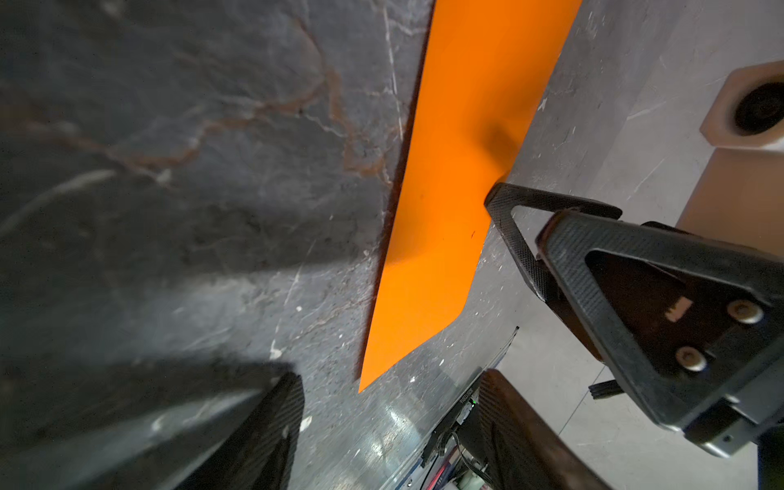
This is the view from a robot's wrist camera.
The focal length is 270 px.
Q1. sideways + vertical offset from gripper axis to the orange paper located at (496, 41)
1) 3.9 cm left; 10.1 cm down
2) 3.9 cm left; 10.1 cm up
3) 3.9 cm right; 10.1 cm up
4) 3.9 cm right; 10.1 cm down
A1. 3

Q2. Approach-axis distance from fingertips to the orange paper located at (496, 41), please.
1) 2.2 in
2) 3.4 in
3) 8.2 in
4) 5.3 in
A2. 1

